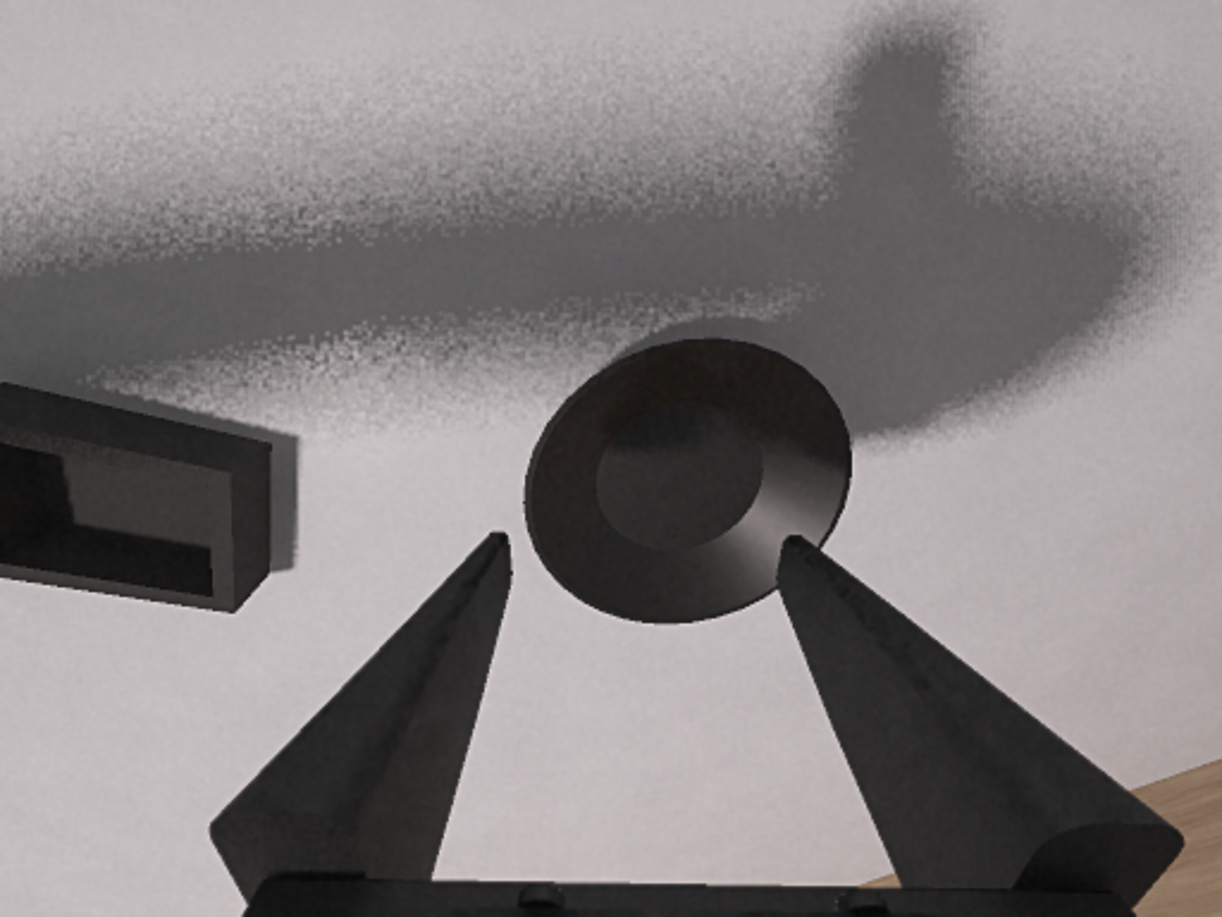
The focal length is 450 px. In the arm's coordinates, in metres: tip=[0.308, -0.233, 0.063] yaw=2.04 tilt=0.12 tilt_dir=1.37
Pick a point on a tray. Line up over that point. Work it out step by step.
Tray: pixel (125, 509)
Spot straight below the gripper: (619, 448)
Offset right in the image ~ -0.216 m
Offset up in the image ~ -0.023 m
Image right, in the arm's axes = (cos(yaw), sin(yaw)) = (cos(2.04), sin(2.04)) = (-0.452, 0.892)
Image up, in the arm's axes = (-sin(yaw), cos(yaw)) = (-0.892, -0.452)
Move = offset right * image right + offset up * image up = -0.216 * (-0.452, 0.892) + (-0.023) * (-0.892, -0.452) = (0.118, -0.182) m
Target = tip + move = (0.308, -0.233) + (0.118, -0.182) = (0.426, -0.415) m
Length of the move = sqrt(0.118**2 + (-0.182)**2) = 0.217 m
Lined up before the move (within 0.02 m)? 0.217 >= 0.02, so no
